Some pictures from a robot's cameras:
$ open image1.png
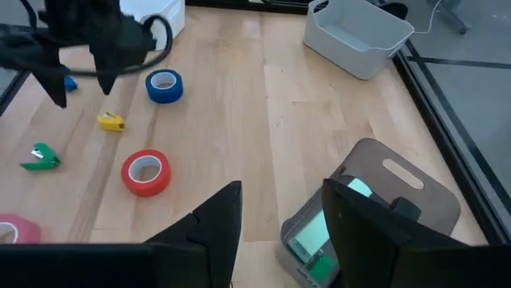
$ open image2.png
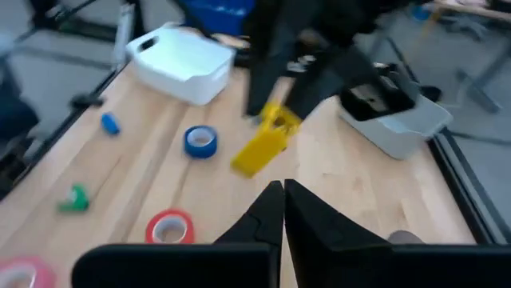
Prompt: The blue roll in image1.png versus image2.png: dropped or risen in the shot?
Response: Risen.

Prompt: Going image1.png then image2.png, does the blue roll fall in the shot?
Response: Yes.

